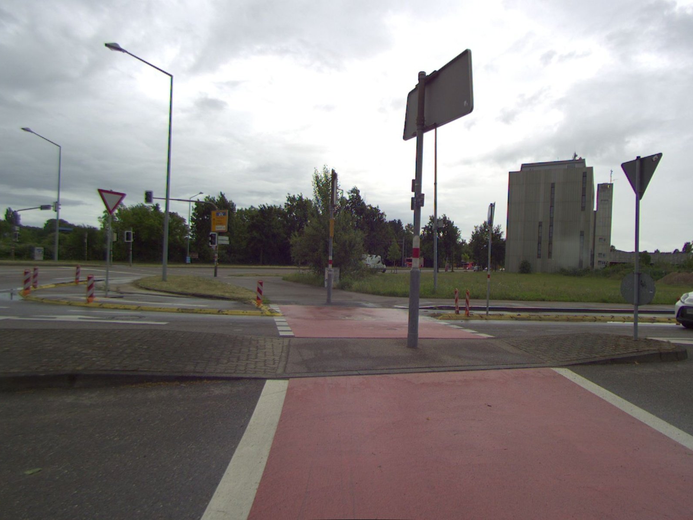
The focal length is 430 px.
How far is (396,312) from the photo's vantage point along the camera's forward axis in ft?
36.6

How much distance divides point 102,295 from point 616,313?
51.3 feet

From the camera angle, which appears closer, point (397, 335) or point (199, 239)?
point (397, 335)

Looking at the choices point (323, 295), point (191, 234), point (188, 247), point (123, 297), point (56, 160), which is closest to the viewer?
point (123, 297)

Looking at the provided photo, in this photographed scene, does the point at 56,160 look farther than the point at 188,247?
No

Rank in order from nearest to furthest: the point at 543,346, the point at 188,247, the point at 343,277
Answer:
1. the point at 543,346
2. the point at 343,277
3. the point at 188,247

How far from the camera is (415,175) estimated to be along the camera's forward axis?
262 inches

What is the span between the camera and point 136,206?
191ft

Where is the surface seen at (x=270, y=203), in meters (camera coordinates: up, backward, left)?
(9.60, -76.15, 13.30)

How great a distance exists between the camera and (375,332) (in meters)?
7.68

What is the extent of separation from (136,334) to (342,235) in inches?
655

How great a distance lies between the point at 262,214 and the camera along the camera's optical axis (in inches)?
3014

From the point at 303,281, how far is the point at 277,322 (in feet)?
47.1

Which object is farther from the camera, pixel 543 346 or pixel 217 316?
pixel 217 316

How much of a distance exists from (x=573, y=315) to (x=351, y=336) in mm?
8833

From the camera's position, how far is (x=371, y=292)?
1748 centimetres

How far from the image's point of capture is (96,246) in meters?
59.2

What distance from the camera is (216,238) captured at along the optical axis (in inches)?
1277

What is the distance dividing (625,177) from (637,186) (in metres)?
0.31

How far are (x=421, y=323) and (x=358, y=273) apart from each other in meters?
16.5

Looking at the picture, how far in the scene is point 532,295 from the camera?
1816 cm

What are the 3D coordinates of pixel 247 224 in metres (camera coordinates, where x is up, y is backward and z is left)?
(5.89, -74.91, 17.07)

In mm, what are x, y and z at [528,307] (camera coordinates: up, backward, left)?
(-1648, -15184, -6601)
